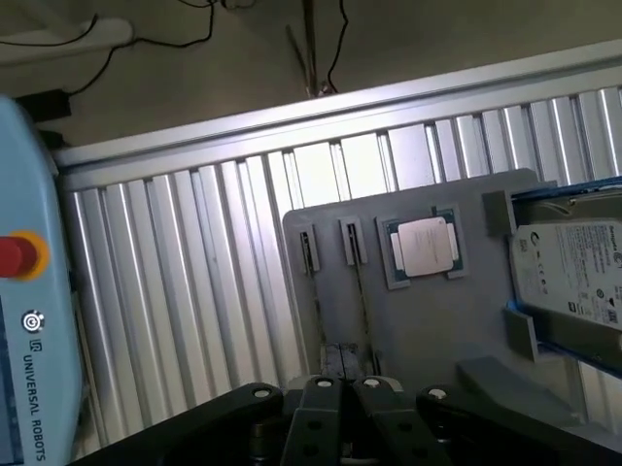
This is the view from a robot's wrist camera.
Range to the spot at column 304, row 223? Reply in plain English. -> About 31.0 cm.
is the hard drive at column 573, row 263 nearer to camera compared to the tray at column 437, row 331
(Y/N) -> Y
Which has more distance from the camera: the spot at column 262, row 400 or the slatted table at column 195, row 292? Reply in plain English. -> the slatted table at column 195, row 292
If I drew a straight line from the CPU at column 425, row 246 to the hard drive at column 573, row 263, how long would it be? Reply in plain English. -> Looks like 9.7 cm.
Could you estimate how far the red button at column 17, row 254 is from the camera? Reply in plain English. -> Roughly 26.2 cm.
For this image, determine the depth of the CPU at column 425, row 246. Reply in plain English. -> Roughly 29.3 cm from the viewpoint.
Looking at this photo, is the spot at column 308, row 190 farther from the camera than the spot at column 418, row 66? (Y/N) -> N
